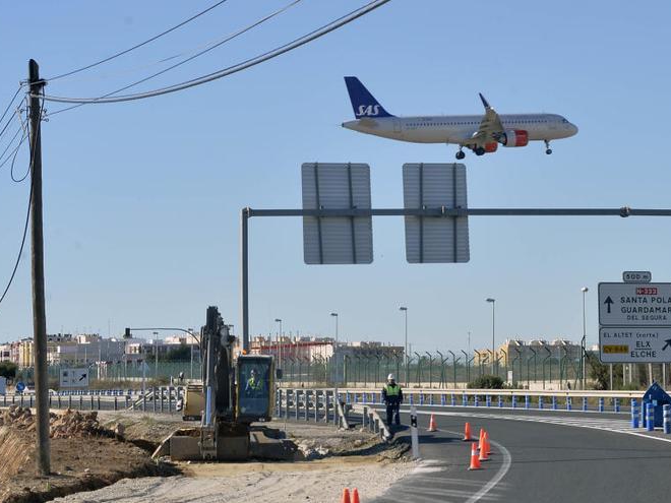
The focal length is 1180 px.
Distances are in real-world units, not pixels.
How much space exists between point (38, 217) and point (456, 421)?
19793 mm

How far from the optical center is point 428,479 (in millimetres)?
18966

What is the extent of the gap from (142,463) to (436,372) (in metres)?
45.6

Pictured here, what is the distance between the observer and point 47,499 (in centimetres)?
2178

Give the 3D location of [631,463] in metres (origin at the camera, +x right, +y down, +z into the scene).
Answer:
(5.11, 3.66, 20.28)

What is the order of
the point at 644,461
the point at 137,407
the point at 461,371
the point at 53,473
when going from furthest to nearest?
the point at 461,371 → the point at 137,407 → the point at 53,473 → the point at 644,461

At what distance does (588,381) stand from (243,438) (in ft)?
134

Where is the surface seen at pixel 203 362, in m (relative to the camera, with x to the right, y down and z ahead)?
(-3.22, 2.71, 28.91)

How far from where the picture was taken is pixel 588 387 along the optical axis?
62477 millimetres

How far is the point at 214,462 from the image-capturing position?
28.8m

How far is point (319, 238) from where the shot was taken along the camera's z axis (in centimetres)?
2693

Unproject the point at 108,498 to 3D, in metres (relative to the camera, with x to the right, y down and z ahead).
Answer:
(-3.93, 4.27, 20.48)

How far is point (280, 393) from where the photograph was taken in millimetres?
44846

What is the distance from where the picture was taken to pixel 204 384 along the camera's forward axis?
2894cm

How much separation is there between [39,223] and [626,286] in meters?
13.3

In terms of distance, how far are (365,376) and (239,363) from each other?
147 ft

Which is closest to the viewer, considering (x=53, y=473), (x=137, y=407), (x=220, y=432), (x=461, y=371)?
(x=53, y=473)

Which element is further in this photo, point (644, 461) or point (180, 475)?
point (180, 475)

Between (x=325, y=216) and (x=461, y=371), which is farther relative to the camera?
(x=461, y=371)

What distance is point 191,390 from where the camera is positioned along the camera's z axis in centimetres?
3444

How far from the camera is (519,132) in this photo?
6116 cm

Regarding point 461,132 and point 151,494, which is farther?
point 461,132

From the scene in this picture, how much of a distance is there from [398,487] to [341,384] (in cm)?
5977
